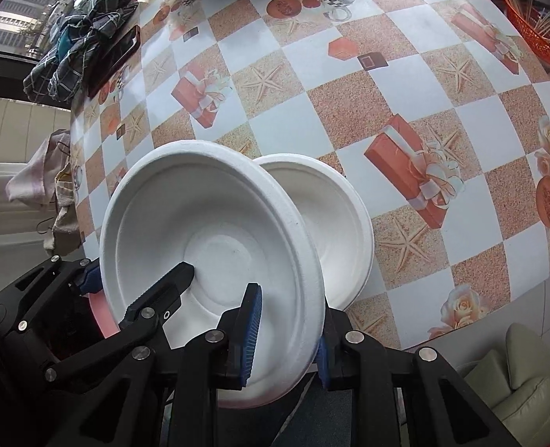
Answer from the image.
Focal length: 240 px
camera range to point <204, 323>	137 millimeters
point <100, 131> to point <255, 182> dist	398 millimeters
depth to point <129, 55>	285 millimeters
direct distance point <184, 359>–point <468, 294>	224 millimeters
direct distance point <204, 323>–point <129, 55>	437 millimeters
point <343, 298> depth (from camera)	153 millimeters
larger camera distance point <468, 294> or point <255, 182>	point <468, 294>
